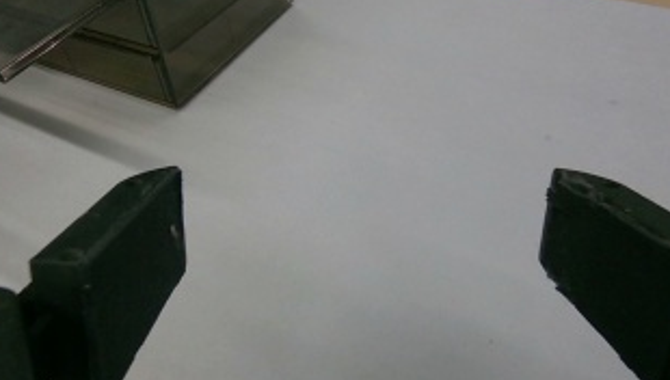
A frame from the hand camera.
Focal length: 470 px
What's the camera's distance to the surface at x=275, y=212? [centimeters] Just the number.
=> 21
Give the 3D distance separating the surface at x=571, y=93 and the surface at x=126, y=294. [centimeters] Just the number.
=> 26
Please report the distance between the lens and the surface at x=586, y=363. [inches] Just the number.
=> 7
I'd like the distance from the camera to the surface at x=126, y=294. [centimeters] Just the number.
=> 7
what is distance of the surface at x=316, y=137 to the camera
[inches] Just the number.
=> 10
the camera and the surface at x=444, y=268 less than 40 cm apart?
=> Yes
